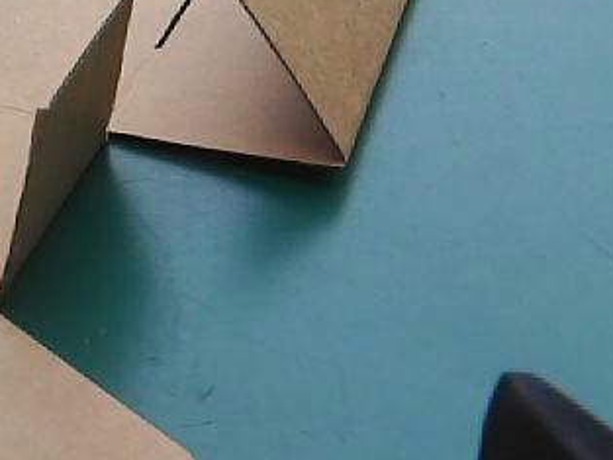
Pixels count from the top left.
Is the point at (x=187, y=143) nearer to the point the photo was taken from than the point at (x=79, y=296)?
No
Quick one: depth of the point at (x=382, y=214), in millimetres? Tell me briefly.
380 mm or so.
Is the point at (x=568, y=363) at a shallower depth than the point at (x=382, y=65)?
Yes
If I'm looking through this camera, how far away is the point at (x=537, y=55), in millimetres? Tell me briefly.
Depth: 451 mm.
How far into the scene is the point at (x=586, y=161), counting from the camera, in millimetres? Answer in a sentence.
I'd say 406 mm.
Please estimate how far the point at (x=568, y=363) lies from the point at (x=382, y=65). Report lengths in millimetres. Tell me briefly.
approx 164 mm
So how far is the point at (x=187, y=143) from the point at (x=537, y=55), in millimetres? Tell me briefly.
Looks like 167 mm.
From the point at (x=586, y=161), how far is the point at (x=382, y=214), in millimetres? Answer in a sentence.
That's roughly 88 mm.
